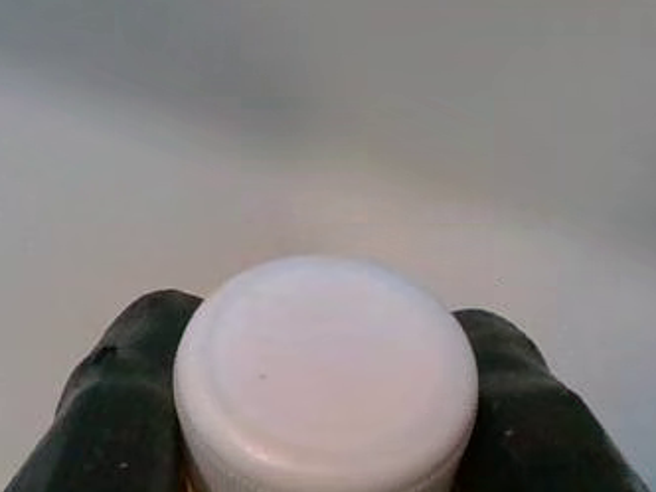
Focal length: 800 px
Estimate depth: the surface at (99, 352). 7.9 centimeters.
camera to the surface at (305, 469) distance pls 6.4 centimeters.
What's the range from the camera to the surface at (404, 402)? 6.9 centimeters.
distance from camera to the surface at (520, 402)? 7.2 centimeters.
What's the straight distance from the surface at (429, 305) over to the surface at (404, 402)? 1.3 centimeters.
